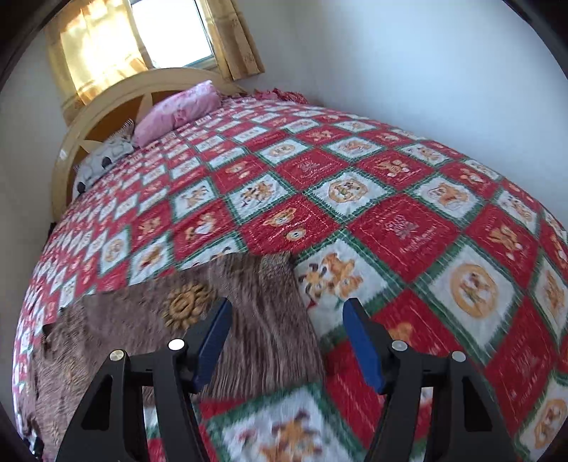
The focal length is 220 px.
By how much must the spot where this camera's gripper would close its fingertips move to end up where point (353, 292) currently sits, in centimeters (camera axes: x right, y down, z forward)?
(5.2, 0.2, 3.8)

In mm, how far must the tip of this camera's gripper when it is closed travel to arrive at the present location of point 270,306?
47

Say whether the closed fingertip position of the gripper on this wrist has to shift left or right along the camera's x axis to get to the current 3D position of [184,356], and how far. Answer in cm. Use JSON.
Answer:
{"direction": "left", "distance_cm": 3.9}

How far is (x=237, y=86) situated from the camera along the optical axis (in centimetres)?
127.7

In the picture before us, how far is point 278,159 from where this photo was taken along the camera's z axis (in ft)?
1.218

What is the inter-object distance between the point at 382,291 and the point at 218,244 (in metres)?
0.190

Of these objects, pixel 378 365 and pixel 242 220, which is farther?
pixel 242 220

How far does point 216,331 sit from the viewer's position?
0.286 ft

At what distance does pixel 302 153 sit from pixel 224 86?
1.388 metres

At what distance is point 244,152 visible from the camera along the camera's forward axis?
430 mm

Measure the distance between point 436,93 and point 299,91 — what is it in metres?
1.220

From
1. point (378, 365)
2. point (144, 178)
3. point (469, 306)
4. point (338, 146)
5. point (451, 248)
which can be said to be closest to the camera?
point (378, 365)

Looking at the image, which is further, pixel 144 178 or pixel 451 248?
pixel 144 178

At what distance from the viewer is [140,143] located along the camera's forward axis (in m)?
0.945

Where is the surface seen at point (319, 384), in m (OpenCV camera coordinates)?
(0.021, 0.092, 0.123)

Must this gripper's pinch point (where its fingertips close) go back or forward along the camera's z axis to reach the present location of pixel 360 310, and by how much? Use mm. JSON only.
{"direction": "back", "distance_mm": 30}

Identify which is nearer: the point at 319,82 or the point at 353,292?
the point at 353,292

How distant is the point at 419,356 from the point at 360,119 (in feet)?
1.904

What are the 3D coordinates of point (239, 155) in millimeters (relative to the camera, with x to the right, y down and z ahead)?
(-101, -188, 427)

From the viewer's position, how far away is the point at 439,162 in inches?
11.02

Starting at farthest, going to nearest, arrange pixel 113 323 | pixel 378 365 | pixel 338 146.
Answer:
pixel 338 146 > pixel 113 323 > pixel 378 365

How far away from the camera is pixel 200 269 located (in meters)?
0.229

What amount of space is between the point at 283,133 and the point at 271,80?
1.427 meters

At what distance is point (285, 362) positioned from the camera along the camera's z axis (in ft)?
0.445

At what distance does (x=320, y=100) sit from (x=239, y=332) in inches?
78.10

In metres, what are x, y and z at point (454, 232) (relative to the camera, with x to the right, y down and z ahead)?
(0.172, -0.013, 0.178)

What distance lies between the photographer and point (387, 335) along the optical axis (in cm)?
7.8
